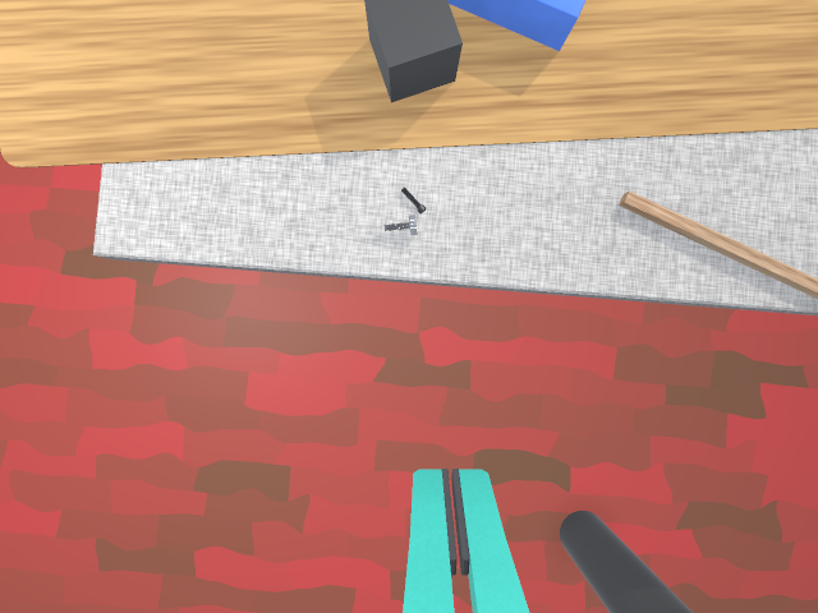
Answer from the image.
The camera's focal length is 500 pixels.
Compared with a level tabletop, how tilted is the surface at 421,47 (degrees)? 1°
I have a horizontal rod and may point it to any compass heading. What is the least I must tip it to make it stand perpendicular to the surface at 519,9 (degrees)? 0°
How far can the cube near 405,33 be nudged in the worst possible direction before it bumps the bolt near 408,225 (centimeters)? 9 cm
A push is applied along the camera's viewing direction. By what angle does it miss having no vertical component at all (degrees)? 88°
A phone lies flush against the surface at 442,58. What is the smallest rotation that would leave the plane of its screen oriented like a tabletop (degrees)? 90°
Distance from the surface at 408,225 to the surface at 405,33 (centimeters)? 12 cm
